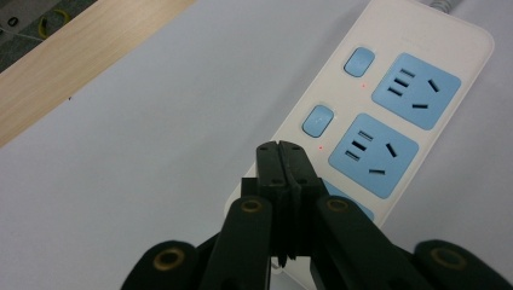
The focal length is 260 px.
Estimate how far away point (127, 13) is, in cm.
25.7
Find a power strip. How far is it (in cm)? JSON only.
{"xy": [370, 114], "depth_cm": 14.0}
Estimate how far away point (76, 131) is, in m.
0.204
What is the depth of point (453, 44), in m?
0.142
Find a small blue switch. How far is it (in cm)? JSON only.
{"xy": [358, 63], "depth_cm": 14.8}
